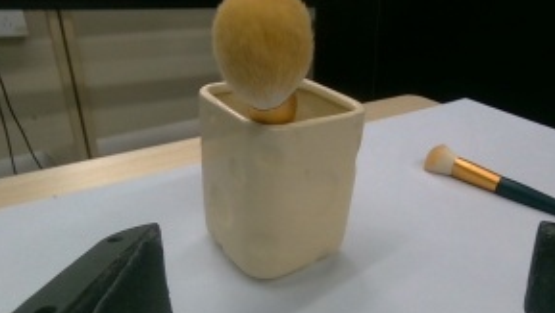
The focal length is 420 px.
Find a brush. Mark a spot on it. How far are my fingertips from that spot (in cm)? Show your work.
Where the fingertips would meet: at (339, 242), depth ≈ 11.4 cm
Brush: at (262, 22), depth ≈ 15.9 cm
Ahead = object depth - fingertip depth = 15.9 - 11.4 = 4.5 cm
Right of the fingertips ≈ -2.6 cm
Down from the fingertips ≈ -8.1 cm
Total distance = √(ahead² + right² + down²) = √(4.5² + (-2.6)² + (-8.1)²) = 9.6 cm
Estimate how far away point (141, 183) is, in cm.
36.4
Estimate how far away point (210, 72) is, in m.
1.59
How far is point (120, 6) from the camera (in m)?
0.92
